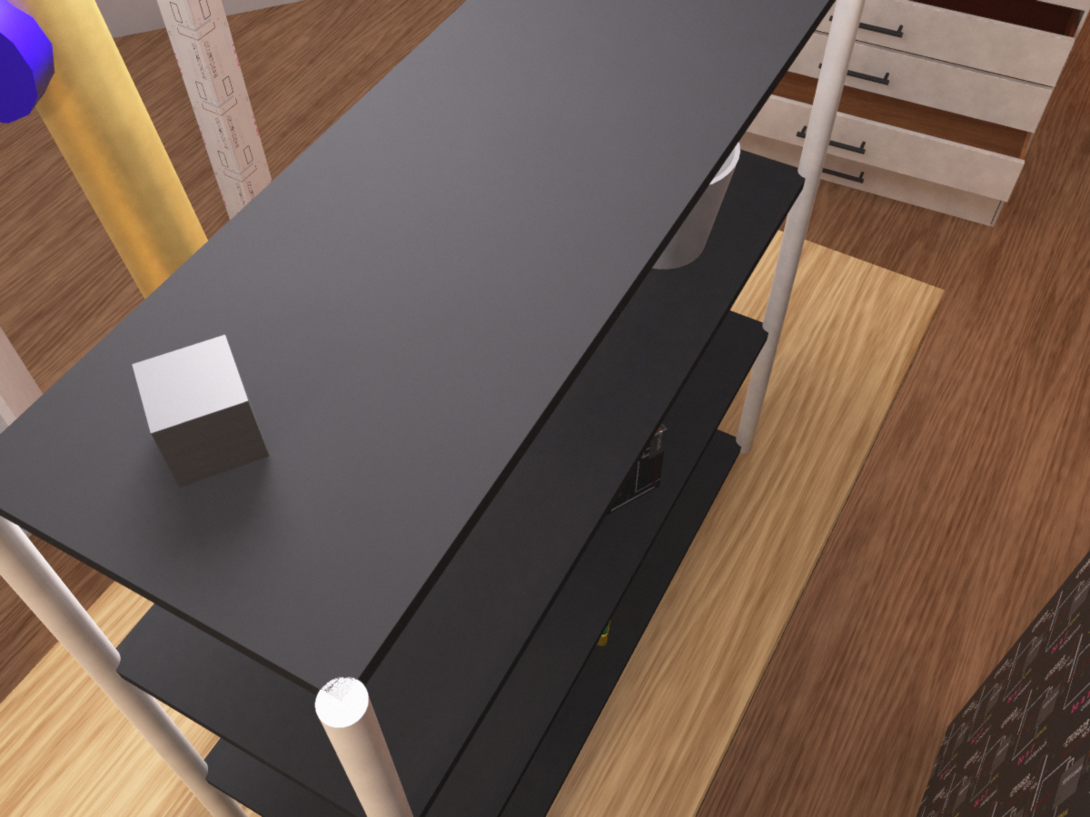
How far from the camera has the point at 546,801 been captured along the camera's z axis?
2.563ft

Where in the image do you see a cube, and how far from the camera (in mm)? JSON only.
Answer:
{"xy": [199, 411], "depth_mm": 357}

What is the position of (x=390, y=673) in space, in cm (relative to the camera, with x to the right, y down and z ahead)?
(-7.5, 12.9, 50.4)

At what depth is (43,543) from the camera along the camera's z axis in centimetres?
200.8

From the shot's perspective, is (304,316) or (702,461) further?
(702,461)

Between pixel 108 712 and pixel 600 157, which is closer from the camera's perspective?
pixel 600 157

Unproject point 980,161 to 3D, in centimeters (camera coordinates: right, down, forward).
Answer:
(91.6, -52.0, 218.0)

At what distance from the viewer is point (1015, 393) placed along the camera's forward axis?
2.207 metres

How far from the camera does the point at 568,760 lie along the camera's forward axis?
80.0 cm

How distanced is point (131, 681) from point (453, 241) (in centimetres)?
26.7

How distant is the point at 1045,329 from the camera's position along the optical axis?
2.318m

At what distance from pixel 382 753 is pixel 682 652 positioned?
54.0cm

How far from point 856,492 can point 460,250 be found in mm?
1750

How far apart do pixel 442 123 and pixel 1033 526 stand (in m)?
1.836

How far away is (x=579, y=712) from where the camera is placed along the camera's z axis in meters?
0.823

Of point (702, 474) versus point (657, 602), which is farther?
point (702, 474)

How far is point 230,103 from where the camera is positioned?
6.834ft

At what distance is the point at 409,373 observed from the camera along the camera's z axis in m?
0.410
